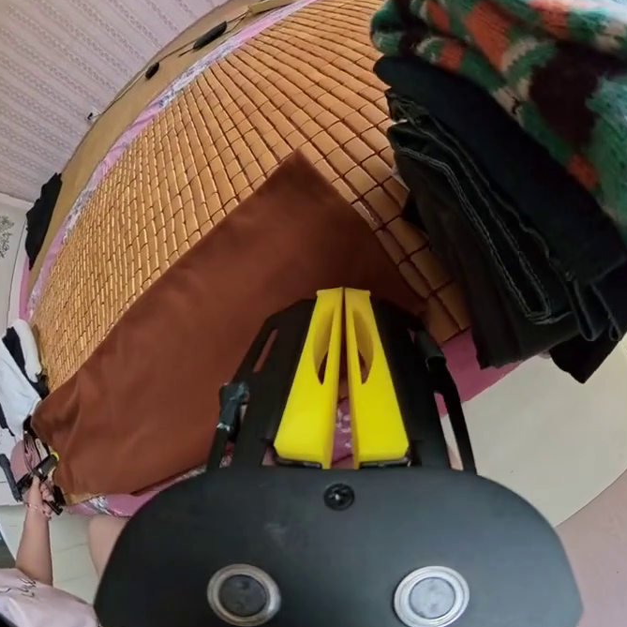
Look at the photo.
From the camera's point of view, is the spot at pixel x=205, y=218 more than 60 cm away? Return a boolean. false
